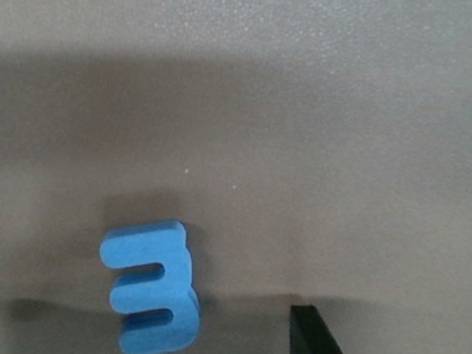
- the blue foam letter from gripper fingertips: 3 cm
